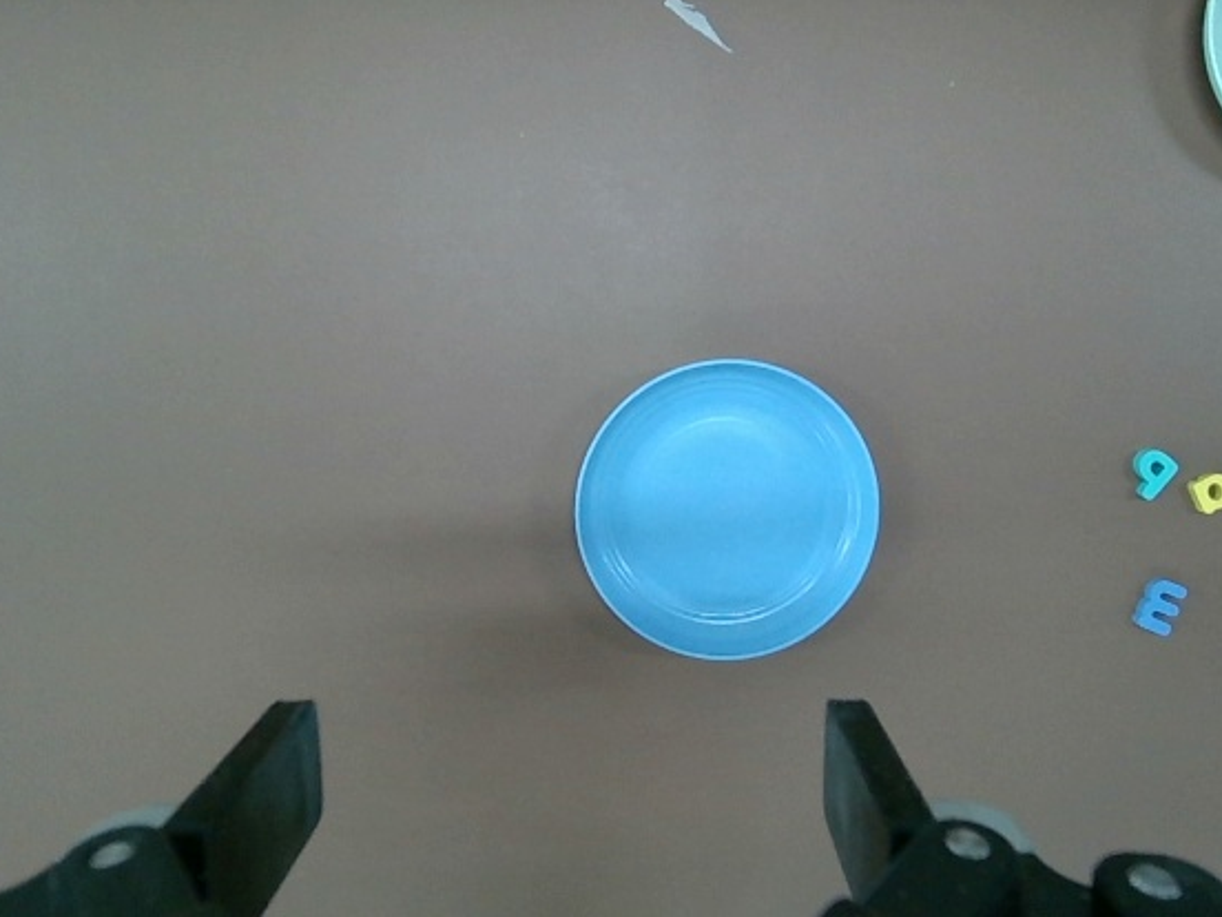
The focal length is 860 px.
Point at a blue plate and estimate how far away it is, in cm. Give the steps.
Position in the image: (727, 483)
Endpoints: (620, 616), (833, 403)
Size in the image = √((833 - 620)² + (616 - 403)²) = 301 px
True size ≈ 19.5 cm
Distance = focal length · true size / size in the image = 860 · 19.5 / 301 = 55.7 cm
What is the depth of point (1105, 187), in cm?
56.8
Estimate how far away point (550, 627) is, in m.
0.581
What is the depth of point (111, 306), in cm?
56.2
